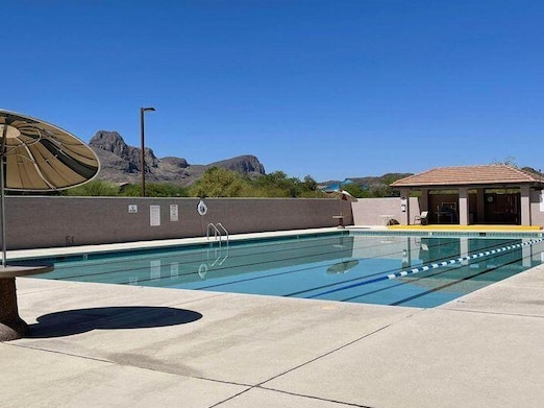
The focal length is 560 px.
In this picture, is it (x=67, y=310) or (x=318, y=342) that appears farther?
(x=67, y=310)

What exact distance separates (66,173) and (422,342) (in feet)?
15.8

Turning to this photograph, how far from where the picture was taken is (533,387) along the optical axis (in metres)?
3.93

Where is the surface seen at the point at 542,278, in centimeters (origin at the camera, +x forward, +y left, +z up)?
(972, -464, -127)

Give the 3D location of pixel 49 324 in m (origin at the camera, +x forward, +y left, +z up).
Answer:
(6.58, 2.60, -1.40)

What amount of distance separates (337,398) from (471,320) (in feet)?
9.75

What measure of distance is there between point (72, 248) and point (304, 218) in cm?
1557

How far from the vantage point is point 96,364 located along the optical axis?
4.73m

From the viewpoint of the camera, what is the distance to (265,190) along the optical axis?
47.5 metres

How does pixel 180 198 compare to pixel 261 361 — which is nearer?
pixel 261 361

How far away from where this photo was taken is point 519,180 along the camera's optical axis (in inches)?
1145

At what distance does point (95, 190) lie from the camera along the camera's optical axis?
117 feet

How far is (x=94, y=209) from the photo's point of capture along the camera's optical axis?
2082 centimetres

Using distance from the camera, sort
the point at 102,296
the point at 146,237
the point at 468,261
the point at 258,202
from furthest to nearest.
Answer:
the point at 258,202, the point at 146,237, the point at 468,261, the point at 102,296

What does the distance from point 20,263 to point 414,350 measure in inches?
505

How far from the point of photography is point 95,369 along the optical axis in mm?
4567

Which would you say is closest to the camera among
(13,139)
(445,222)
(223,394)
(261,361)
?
(223,394)

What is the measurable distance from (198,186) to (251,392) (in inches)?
1940

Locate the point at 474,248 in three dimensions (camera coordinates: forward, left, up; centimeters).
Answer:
(1954, -700, -155)

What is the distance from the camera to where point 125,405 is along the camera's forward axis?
3703 millimetres

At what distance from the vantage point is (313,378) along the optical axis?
4.23 meters

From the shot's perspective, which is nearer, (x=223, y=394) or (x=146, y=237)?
(x=223, y=394)

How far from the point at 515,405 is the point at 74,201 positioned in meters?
18.7
